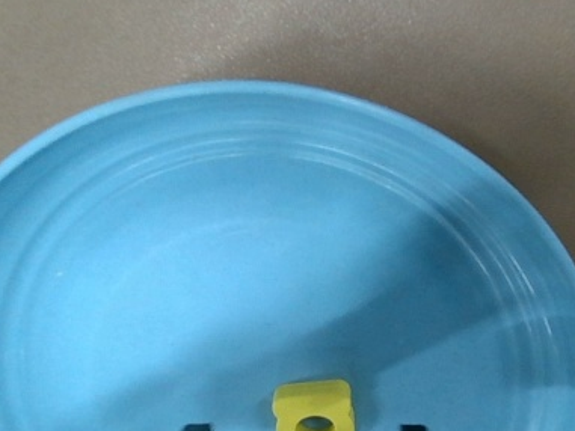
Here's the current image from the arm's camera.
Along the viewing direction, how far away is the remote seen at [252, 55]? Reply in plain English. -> I can't tell, because I don't see any remote.
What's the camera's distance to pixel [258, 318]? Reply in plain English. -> 17.7 centimetres, roughly.
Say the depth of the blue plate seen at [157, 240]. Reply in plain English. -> Around 17.4 centimetres.
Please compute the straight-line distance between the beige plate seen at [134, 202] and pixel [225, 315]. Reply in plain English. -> This image doesn't seem to have a beige plate in it.
